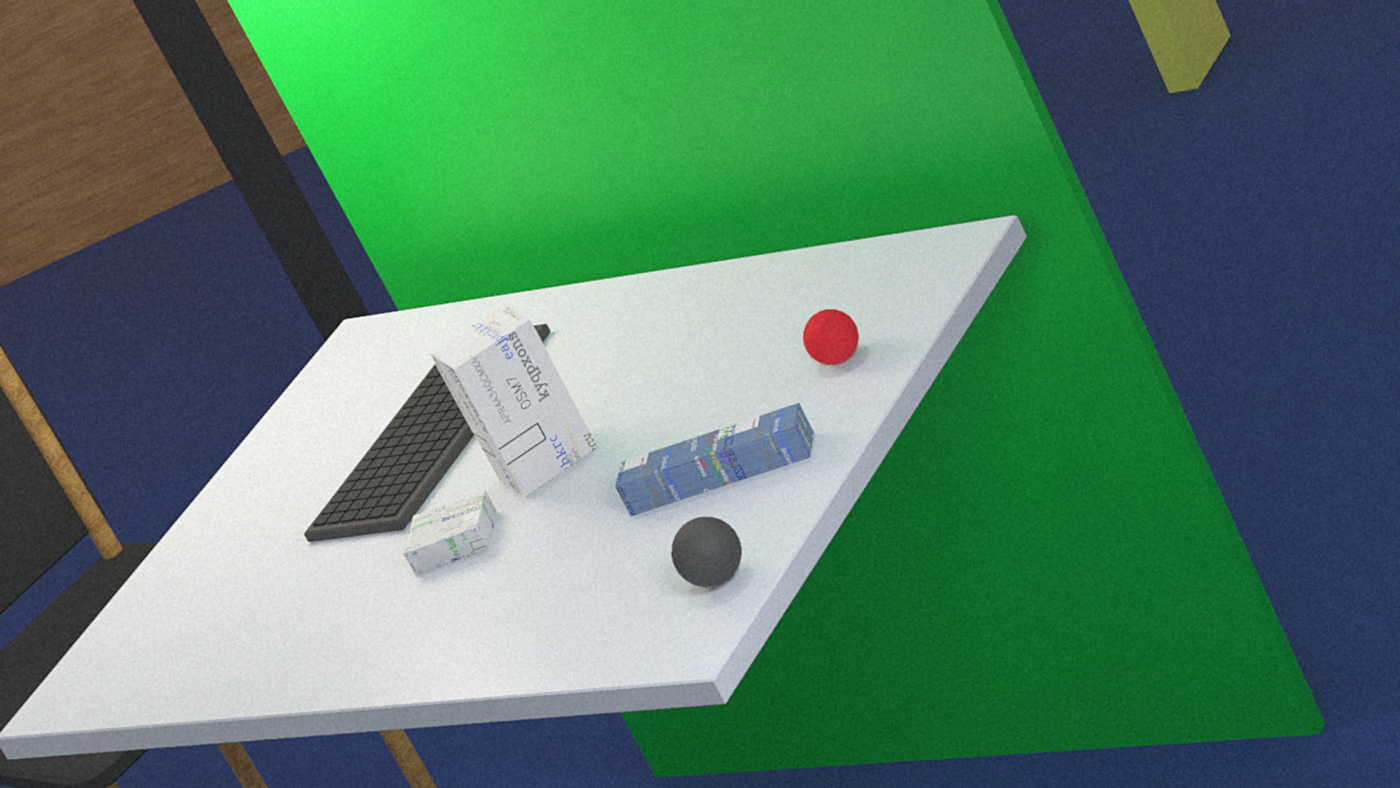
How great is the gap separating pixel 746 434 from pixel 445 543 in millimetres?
343

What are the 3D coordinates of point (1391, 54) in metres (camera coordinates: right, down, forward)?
(1.017, -0.499, 5.918)

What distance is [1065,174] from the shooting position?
13.905ft

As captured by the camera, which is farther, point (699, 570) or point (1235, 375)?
point (1235, 375)

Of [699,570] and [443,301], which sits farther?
[443,301]

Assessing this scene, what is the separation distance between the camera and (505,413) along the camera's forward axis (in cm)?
407.7

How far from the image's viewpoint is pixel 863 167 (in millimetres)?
4351

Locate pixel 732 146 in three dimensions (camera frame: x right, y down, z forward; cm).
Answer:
(3.6, -27.2, 441.3)

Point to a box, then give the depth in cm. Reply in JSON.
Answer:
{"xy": [715, 459], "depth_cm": 392.9}

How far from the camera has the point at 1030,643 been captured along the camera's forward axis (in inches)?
184.23

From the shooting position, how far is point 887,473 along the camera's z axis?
461.3cm

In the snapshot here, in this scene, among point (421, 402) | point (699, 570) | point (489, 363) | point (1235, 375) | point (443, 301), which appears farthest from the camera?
point (1235, 375)

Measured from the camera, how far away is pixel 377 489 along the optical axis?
4.236 metres

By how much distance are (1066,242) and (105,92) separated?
353.4cm

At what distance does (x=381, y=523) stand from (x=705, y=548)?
0.547 meters

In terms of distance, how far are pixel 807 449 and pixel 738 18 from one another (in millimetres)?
600

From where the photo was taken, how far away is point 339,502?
4.253 meters

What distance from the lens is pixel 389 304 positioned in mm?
6748
